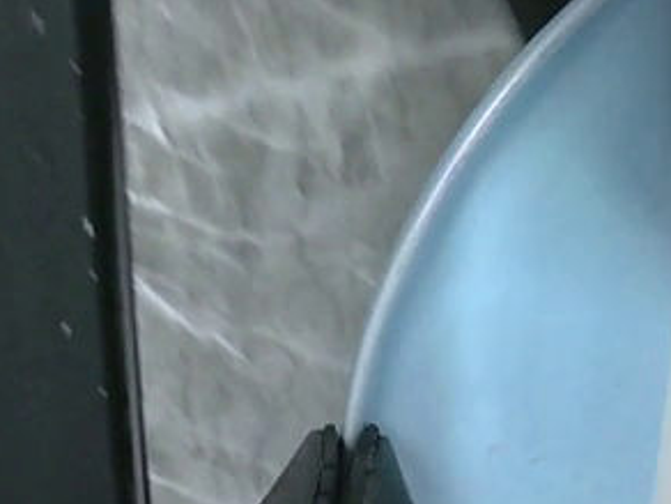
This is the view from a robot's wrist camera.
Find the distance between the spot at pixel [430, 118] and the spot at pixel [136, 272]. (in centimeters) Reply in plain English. Straight-line distance, the spot at pixel [430, 118] to the spot at pixel [136, 272]: 8.0 cm.
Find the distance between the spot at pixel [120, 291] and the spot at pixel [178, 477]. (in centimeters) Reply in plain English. Straight-line distance, the spot at pixel [120, 291] to the spot at pixel [178, 477]: 5.2 cm.
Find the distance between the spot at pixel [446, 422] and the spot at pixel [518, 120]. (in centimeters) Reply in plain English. Straight-line distance, the spot at pixel [446, 422] to the spot at pixel [518, 120]: 4.9 cm.
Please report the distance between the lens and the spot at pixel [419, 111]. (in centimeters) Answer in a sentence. The depth at the spot at pixel [419, 111] is 20.5 cm.
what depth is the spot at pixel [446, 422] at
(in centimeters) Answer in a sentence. The distance between the lens and the spot at pixel [446, 422] is 14.6 cm.
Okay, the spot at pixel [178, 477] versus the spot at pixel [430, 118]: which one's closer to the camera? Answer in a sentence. Comparing the spot at pixel [178, 477] and the spot at pixel [430, 118], the smaller distance from the camera belongs to the spot at pixel [430, 118].
